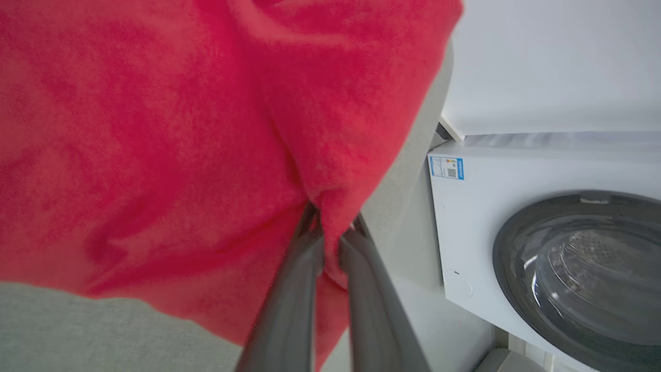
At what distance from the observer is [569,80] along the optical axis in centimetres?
48.0

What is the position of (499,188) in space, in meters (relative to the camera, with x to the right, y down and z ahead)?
(0.433, 0.012, 0.629)

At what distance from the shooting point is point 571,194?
496 millimetres

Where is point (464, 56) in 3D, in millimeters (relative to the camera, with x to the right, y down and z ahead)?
(298, -280, 542)

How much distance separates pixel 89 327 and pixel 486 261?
828mm

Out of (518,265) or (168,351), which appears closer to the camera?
(168,351)

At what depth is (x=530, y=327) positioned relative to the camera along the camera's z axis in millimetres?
654

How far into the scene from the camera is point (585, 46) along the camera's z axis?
1.341 ft

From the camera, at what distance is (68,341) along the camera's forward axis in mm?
128

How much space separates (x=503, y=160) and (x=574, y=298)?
37.2 centimetres

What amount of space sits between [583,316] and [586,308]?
0.02 metres

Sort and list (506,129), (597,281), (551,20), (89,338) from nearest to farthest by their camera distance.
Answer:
(89,338) < (551,20) < (597,281) < (506,129)

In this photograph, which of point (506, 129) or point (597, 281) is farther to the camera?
point (506, 129)

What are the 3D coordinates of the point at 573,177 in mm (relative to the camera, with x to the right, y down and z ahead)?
(486, -12, 480)

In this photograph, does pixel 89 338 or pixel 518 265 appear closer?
pixel 89 338

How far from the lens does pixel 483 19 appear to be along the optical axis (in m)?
0.45

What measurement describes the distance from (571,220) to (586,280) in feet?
0.52

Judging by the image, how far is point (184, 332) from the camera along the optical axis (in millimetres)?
160

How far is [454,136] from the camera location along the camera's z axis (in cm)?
77.6

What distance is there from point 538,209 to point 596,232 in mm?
109

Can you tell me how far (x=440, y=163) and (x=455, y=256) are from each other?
11.50 inches

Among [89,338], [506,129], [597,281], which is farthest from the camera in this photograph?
[506,129]

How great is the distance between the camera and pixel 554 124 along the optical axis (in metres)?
0.59
